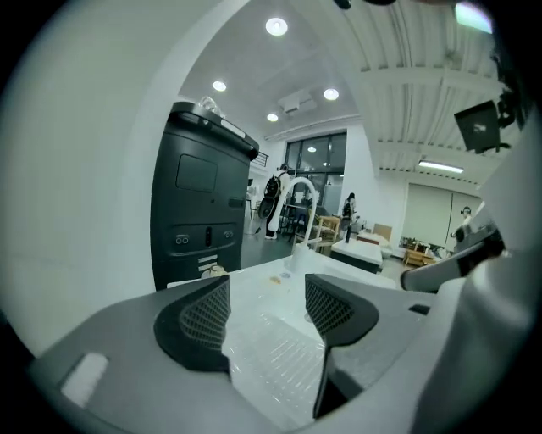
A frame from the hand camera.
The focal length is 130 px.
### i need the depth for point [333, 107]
It's 3.79m away.

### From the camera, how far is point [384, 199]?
Point [384, 199] sits about 3.34m away.

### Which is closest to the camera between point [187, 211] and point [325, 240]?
It looks like point [187, 211] is nearer.

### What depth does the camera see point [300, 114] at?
About 4.70m from the camera.

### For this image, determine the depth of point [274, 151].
Looks like 6.83m.

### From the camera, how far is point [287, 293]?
Its depth is about 0.37m.

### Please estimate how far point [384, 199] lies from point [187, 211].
Somewhere around 5.01m.

